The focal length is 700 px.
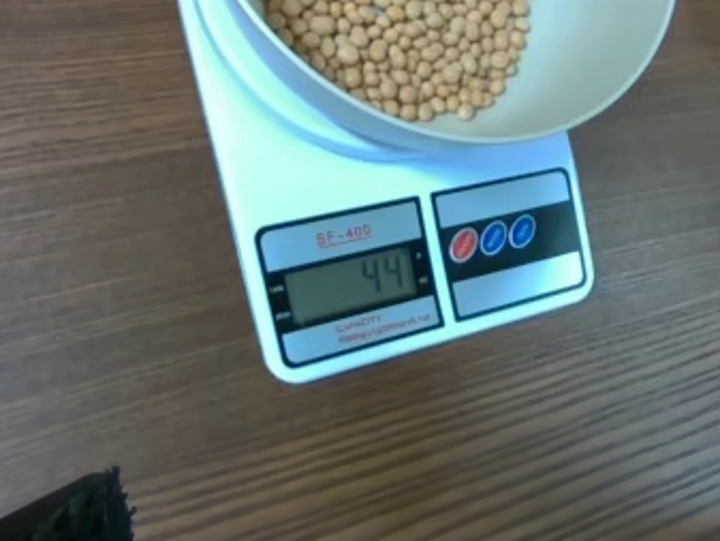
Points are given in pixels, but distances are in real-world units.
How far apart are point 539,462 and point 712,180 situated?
0.583 ft

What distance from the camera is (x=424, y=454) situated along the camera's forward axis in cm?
29.9

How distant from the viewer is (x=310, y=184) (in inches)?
10.86

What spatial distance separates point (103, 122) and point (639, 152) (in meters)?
0.247

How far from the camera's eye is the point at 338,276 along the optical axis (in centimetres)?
27.9

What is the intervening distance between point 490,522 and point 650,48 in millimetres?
208

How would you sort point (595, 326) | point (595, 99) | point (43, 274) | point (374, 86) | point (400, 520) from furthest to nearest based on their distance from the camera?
point (595, 326) > point (400, 520) > point (43, 274) > point (374, 86) > point (595, 99)

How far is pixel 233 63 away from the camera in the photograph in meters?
0.258

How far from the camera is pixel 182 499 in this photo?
276 millimetres

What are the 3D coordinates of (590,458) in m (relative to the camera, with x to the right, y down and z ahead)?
(0.109, 0.090, 0.317)

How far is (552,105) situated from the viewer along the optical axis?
246 millimetres

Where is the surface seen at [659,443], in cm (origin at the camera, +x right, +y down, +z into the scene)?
(14.8, 8.6, 32.6)

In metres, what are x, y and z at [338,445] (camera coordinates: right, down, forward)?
(-0.008, 0.072, 0.291)

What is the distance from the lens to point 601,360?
0.323 m

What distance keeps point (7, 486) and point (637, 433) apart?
26.5 cm

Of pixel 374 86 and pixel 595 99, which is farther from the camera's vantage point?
pixel 374 86

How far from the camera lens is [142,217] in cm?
28.3

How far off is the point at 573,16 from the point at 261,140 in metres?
0.134

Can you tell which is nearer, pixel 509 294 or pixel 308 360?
pixel 308 360

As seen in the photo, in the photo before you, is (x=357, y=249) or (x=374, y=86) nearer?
(x=374, y=86)

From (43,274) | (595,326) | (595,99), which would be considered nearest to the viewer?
(595,99)

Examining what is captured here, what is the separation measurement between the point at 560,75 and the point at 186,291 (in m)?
0.168

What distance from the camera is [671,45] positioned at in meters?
0.351
